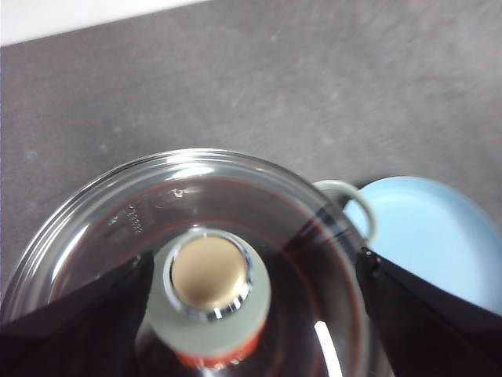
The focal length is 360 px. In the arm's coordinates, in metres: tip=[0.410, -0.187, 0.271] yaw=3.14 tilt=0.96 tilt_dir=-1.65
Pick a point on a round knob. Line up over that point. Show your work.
Round knob: at (209, 266)
Going straight down, the gripper lands at: (244, 310)
Offset right in the picture ~ -0.019 m
Offset up in the picture ~ 0.020 m
Picture right, in the arm's axes = (cos(yaw), sin(yaw)) = (cos(3.14), sin(3.14)) = (-1.000, 0.002)
Picture up, in the arm's axes = (-sin(yaw), cos(yaw)) = (-0.002, -1.000)
Move = offset right * picture right + offset up * picture up = -0.019 * (-1.000, 0.002) + 0.020 * (-0.002, -1.000) = (0.019, -0.020) m
Goal = tip + move = (0.410, -0.187) + (0.019, -0.020) = (0.429, -0.207) m
Length of the move = sqrt(0.019**2 + (-0.020)**2) = 0.028 m
Already lined up (within 0.02 m)? 0.028 >= 0.02, so no
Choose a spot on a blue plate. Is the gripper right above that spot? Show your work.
Blue plate: at (434, 233)
Going straight down, the gripper lands at: (244, 310)
Offset right in the picture ~ 0.242 m
Offset up in the picture ~ 0.144 m
Picture right, in the arm's axes = (cos(yaw), sin(yaw)) = (cos(3.14), sin(3.14)) = (-1.000, 0.002)
Picture up, in the arm's axes = (-sin(yaw), cos(yaw)) = (-0.002, -1.000)
Move = offset right * picture right + offset up * picture up = 0.242 * (-1.000, 0.002) + 0.144 * (-0.002, -1.000) = (-0.242, -0.144) m
Goal = tip + move = (0.410, -0.187) + (-0.242, -0.144) = (0.168, -0.331) m
Length of the move = sqrt((-0.242)**2 + (-0.144)**2) = 0.282 m
Lined up (within 0.02 m)? 0.282 >= 0.02, so no
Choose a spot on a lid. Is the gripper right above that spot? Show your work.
Lid: at (252, 212)
Going straight down, the gripper lands at: (244, 310)
Offset right in the picture ~ 0.010 m
Offset up in the picture ~ 0.096 m
Picture right, in the arm's axes = (cos(yaw), sin(yaw)) = (cos(3.14), sin(3.14)) = (-1.000, 0.002)
Picture up, in the arm's axes = (-sin(yaw), cos(yaw)) = (-0.002, -1.000)
Move = offset right * picture right + offset up * picture up = 0.010 * (-1.000, 0.002) + 0.096 * (-0.002, -1.000) = (-0.010, -0.096) m
Goal = tip + move = (0.410, -0.187) + (-0.010, -0.096) = (0.400, -0.283) m
Length of the move = sqrt((-0.010)**2 + (-0.096)**2) = 0.097 m
Lined up (within 0.02 m)? 0.097 >= 0.02, so no
